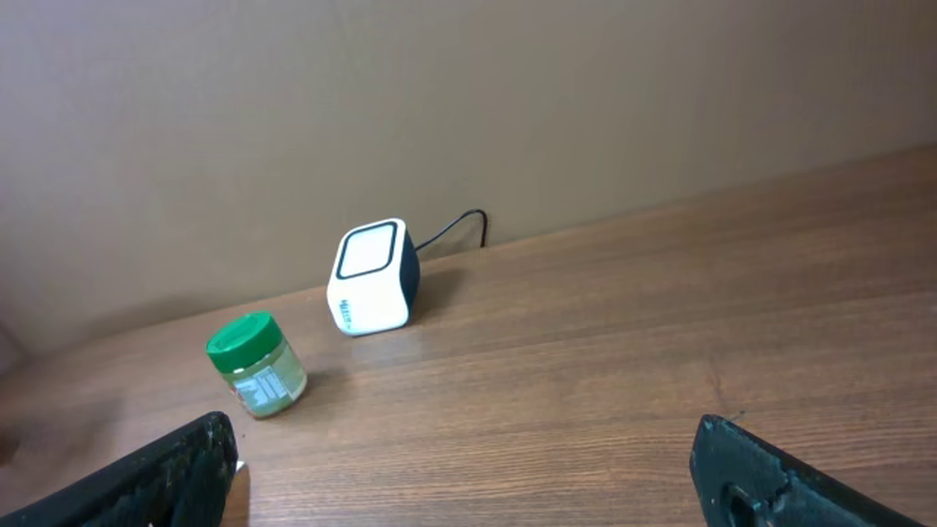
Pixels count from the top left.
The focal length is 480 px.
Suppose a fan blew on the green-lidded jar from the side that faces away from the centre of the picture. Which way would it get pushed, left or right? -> right
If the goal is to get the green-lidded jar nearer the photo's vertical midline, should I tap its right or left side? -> left
